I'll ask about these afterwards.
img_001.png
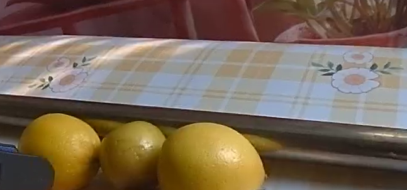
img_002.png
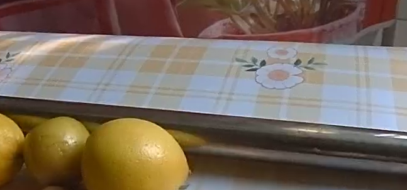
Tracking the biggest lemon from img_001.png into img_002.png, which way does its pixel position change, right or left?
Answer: left
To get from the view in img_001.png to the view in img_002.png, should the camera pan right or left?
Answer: right
